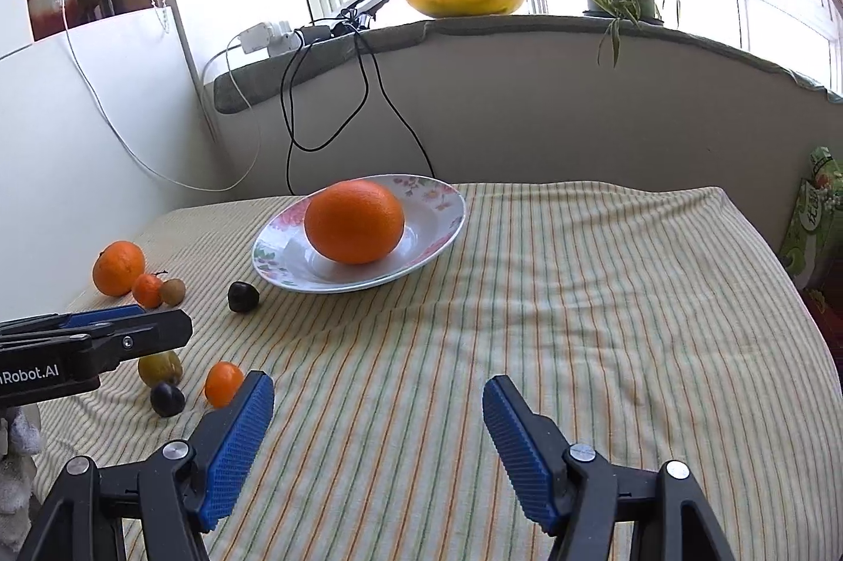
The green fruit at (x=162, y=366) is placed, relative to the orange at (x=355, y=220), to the left in this shot.
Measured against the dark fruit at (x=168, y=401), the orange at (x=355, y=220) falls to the right in the image.
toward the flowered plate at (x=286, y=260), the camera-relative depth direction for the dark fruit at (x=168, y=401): farther
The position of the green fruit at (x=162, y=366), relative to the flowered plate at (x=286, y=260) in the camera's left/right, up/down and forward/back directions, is 7.3 cm to the left, 7.6 cm down and 7.9 cm back.
